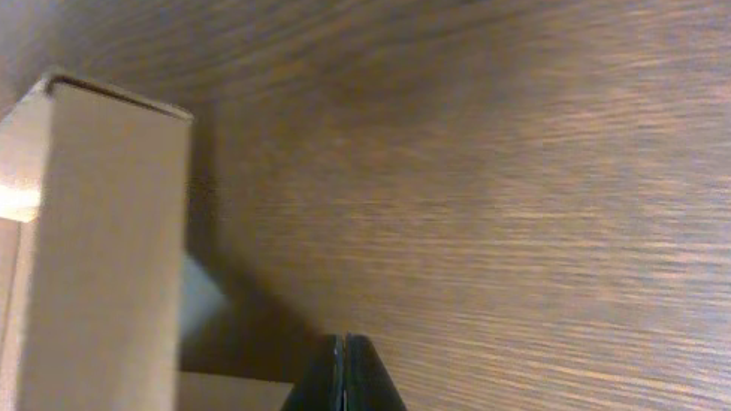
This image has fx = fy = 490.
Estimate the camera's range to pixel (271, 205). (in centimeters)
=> About 19.8 cm from the camera.
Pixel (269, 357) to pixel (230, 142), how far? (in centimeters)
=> Estimated: 10.7 cm.
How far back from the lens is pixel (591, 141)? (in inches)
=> Its depth is about 4.7 in.
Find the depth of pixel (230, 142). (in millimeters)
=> Maybe 200 mm.
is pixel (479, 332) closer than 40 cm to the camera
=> Yep
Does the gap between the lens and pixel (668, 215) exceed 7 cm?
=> Yep
